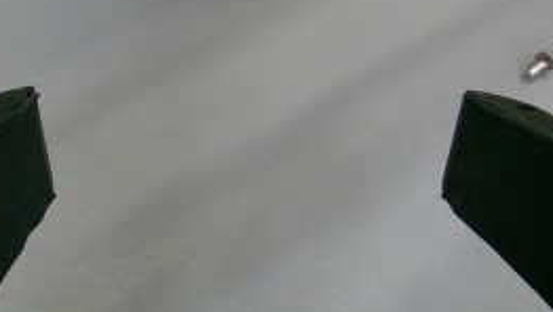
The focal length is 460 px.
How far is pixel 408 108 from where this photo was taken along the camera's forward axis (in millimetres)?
194

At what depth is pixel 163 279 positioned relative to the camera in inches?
6.06

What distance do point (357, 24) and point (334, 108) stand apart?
47 mm

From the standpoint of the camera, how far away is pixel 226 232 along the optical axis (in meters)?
0.16

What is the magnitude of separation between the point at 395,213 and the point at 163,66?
11.1 centimetres

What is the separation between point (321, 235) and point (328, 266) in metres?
0.01

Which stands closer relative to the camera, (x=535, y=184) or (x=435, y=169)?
(x=535, y=184)

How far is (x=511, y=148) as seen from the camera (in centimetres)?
8.4

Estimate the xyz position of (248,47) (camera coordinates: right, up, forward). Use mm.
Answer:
(-13, 48, 201)

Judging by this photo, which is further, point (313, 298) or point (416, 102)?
point (416, 102)

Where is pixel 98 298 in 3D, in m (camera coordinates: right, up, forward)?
(-0.060, -0.048, 0.149)

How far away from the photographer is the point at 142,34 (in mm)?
198

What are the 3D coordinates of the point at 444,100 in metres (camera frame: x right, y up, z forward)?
(0.068, 0.023, 0.197)

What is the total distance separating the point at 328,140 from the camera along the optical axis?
0.604 feet

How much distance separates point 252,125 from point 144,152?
0.144ft

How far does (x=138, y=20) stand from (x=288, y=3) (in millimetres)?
69

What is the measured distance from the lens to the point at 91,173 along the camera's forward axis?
167 mm

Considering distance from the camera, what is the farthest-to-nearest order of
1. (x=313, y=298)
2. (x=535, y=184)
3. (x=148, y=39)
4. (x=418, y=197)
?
(x=148, y=39) → (x=418, y=197) → (x=313, y=298) → (x=535, y=184)

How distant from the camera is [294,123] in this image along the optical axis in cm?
18.6

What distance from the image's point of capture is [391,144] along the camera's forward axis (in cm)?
18.6

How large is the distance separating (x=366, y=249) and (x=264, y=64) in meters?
0.09

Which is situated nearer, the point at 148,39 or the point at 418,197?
the point at 418,197

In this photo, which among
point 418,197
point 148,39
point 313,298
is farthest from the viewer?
point 148,39
